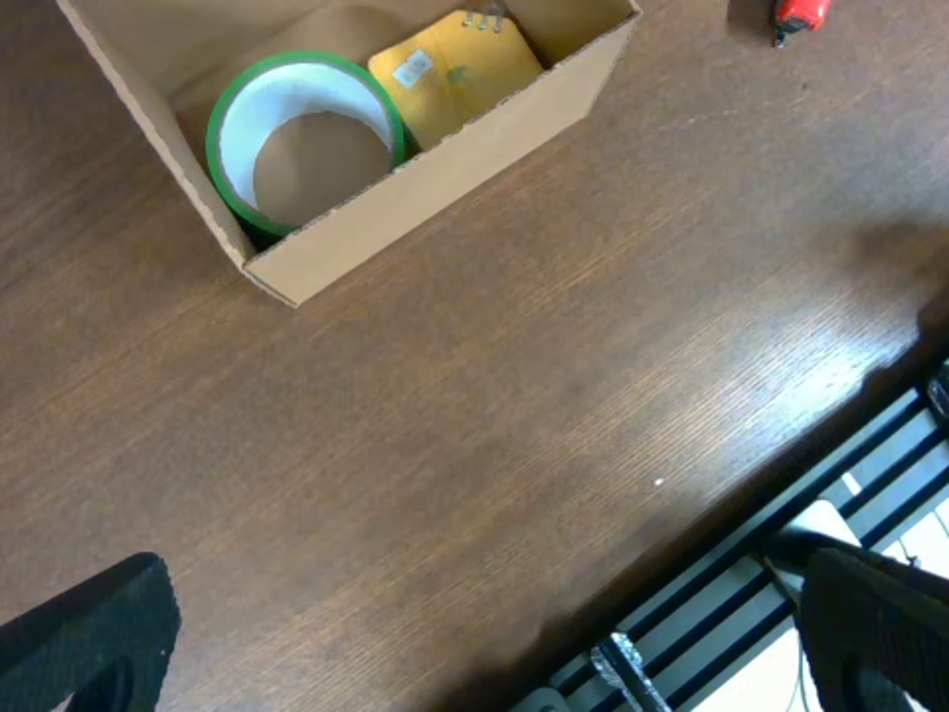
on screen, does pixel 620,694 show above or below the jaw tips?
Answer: below
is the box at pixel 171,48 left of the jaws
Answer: yes
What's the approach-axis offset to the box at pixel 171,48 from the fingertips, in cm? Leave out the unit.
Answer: 28
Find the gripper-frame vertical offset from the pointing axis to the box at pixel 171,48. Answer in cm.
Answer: up: 7
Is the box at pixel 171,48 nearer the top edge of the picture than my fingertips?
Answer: yes
